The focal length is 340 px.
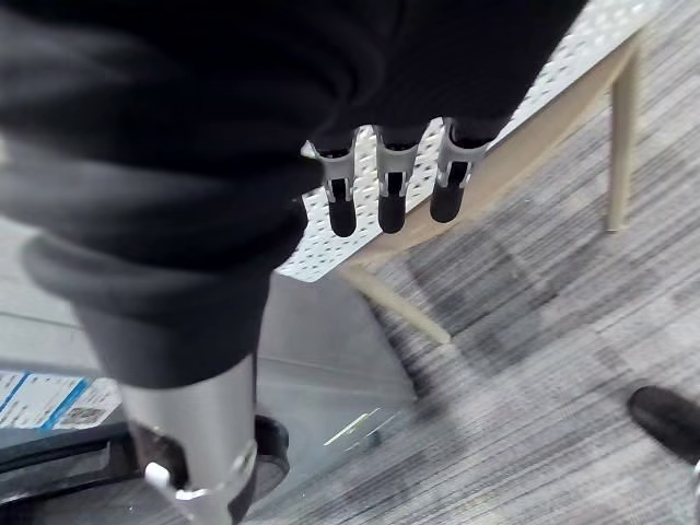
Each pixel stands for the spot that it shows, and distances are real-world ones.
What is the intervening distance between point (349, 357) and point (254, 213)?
468mm

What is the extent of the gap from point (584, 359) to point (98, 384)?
0.620 metres

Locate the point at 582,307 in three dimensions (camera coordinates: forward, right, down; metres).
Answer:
(0.545, 0.390, 0.045)

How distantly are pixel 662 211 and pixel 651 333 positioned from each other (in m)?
0.186

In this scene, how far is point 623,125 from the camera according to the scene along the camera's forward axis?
0.335 m

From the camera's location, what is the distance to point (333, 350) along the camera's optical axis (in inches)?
18.81

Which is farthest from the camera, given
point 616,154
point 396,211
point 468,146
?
point 616,154

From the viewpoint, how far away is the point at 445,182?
15.5 cm

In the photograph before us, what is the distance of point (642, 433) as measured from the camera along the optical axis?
475 millimetres

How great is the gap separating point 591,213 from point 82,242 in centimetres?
70.2

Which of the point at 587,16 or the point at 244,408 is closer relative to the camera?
the point at 244,408

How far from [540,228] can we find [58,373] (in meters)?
0.679

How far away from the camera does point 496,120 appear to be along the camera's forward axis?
9.8 cm

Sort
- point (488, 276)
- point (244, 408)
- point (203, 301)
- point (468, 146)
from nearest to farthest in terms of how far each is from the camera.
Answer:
point (203, 301)
point (244, 408)
point (468, 146)
point (488, 276)

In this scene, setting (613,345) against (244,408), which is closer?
(244,408)

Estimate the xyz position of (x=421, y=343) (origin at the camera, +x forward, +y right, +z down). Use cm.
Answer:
(66.5, 16.9, 12.5)

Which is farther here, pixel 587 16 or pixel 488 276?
pixel 488 276

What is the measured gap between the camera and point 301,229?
7.2 centimetres

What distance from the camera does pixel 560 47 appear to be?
0.207 metres

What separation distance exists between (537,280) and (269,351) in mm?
475

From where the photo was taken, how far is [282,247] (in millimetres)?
68

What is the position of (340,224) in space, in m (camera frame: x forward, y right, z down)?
(0.186, 0.004, -0.029)

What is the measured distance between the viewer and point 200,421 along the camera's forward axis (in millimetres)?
78
